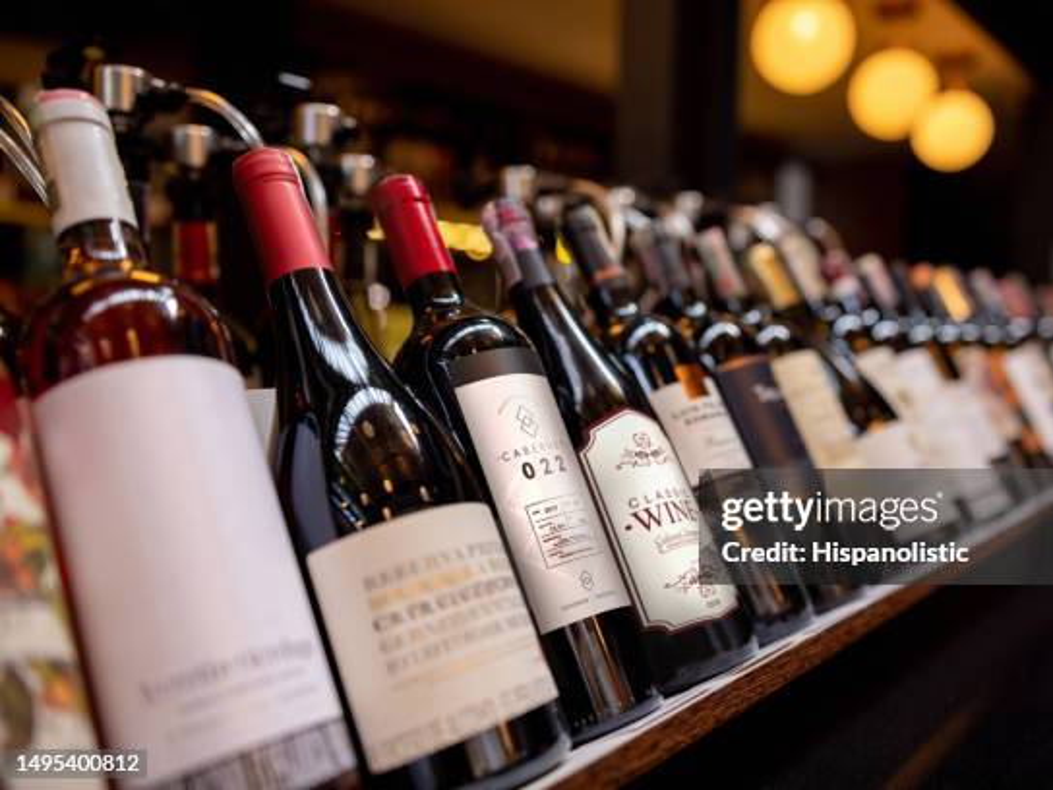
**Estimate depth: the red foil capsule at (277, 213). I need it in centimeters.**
74.3

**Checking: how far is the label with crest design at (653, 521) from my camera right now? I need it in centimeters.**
82.5

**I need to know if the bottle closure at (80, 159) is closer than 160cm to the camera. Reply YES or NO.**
YES

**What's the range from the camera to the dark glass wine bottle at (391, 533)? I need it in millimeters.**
675

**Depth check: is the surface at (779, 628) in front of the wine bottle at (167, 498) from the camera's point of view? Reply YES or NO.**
NO

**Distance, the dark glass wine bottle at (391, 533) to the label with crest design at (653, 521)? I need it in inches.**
7.4

